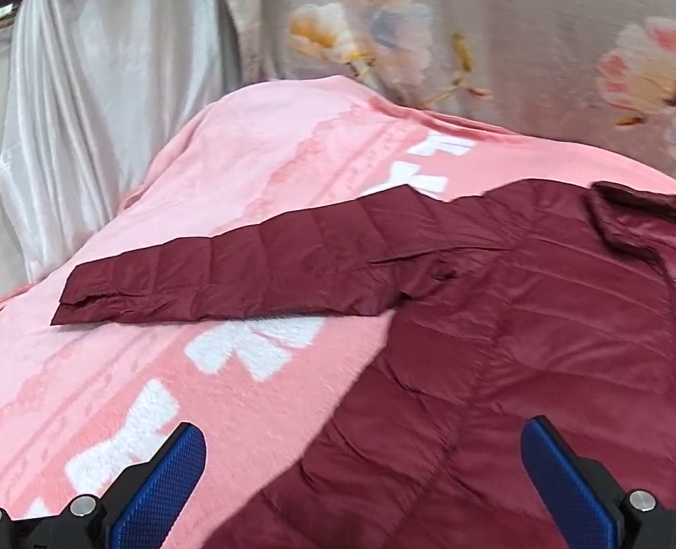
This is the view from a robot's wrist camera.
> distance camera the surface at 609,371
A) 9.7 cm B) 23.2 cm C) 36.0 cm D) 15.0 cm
B
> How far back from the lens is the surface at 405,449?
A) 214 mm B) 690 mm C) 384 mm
A
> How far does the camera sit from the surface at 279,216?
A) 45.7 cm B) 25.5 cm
A
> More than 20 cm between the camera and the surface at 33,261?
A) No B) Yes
B
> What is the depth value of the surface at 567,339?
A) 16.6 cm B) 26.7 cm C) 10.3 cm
B
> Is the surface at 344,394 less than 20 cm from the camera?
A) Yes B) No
B
